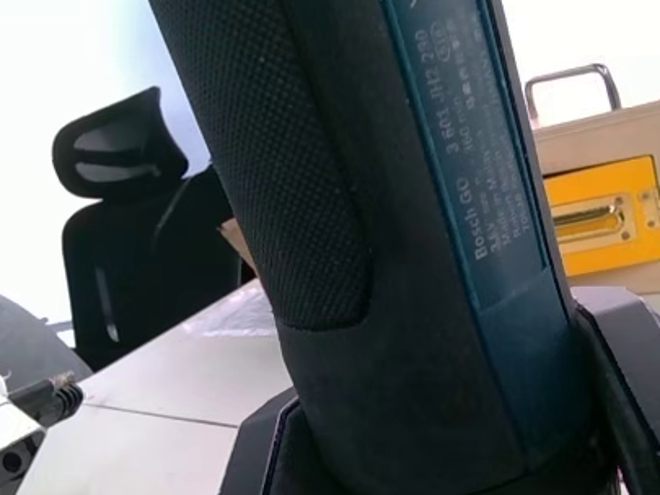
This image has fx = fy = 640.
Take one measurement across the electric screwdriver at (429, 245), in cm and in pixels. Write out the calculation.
Real span ~ 3.1 cm
Opposite edges: (272, 305), (545, 202)
Span in pixels = sqrt((545 - 272)**2 + (305 - 202)**2) = 292 px
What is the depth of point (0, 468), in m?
0.117
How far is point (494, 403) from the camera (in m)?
0.067
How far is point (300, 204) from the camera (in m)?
0.062
